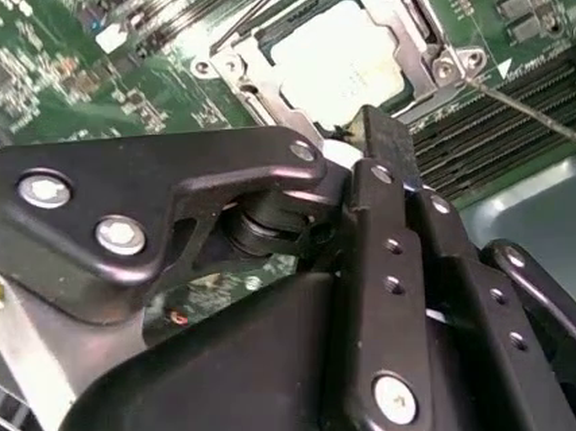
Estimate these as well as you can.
From the camera, how far is pixel (364, 268)?

around 3.3in

Please determine whether pixel (201, 261) is closer to the camera than pixel (351, 92). Write 1 for yes and 0 for no.

1

Quick one: depth of pixel (467, 154)?

around 8.9in

Give the depth of pixel (77, 301) relative to the camera.

around 2.8in

If I'm looking through this camera, how far away is pixel (556, 317)?

around 3.9in

